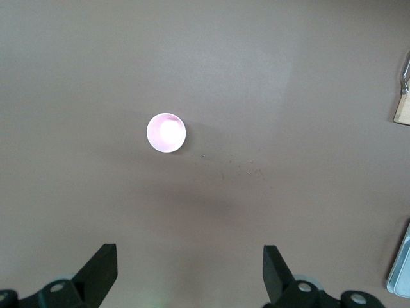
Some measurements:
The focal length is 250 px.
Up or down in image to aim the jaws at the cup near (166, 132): up
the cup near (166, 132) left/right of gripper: left
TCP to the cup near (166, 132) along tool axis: 16 in
